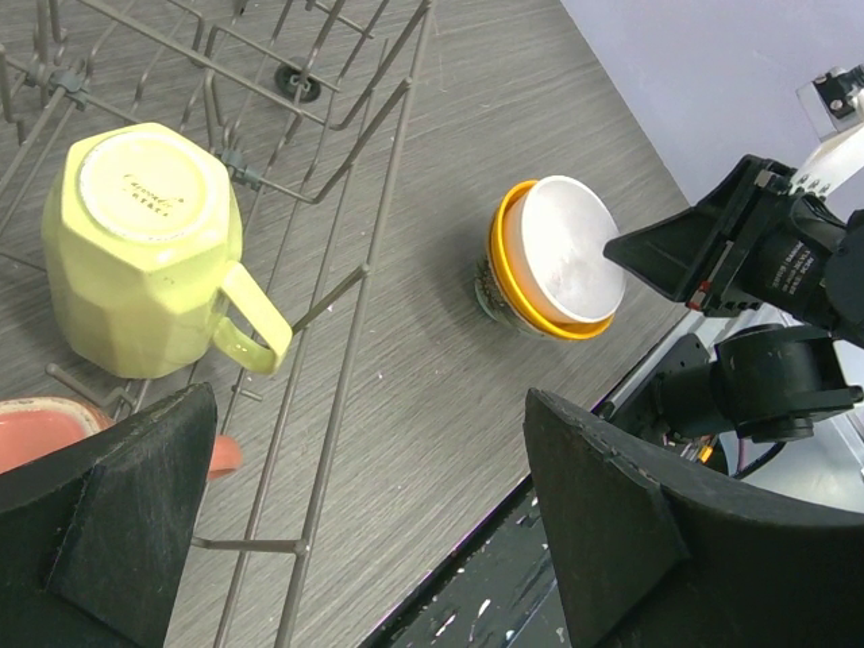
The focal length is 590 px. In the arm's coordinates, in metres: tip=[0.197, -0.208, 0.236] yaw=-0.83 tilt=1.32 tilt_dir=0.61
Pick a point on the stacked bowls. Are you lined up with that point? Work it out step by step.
Stacked bowls: at (569, 250)
Where the gripper would land if it went straight down: (237, 470)
Error right in the image ≈ 0.228 m
Error up in the image ≈ 0.177 m
Image right, in the arm's axes = (cos(yaw), sin(yaw)) = (cos(-0.83), sin(-0.83)) = (0.675, -0.738)
Image up, in the arm's axes = (-sin(yaw), cos(yaw)) = (0.738, 0.675)
Move = error right · image right + error up · image up = 0.228 · (0.675, -0.738) + 0.177 · (0.738, 0.675) = (0.285, -0.049) m
Goal = tip + move = (0.197, -0.208) + (0.285, -0.049) = (0.482, -0.257) m
Distance to move = √(0.285² + (-0.049)²) = 0.289 m
Lined up (within 0.02 m)? 0.289 ≥ 0.02, so no
